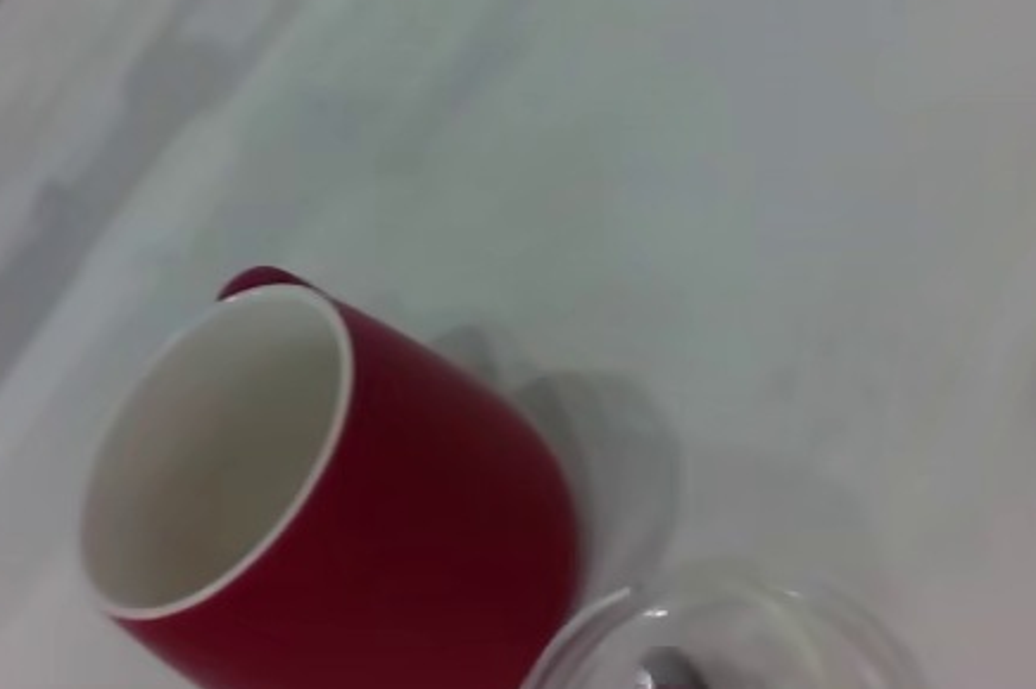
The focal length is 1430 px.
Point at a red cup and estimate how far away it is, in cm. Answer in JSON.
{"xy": [331, 526], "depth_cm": 26.6}
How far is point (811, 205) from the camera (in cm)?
34.2
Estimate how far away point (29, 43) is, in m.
0.696
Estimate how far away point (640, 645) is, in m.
0.304
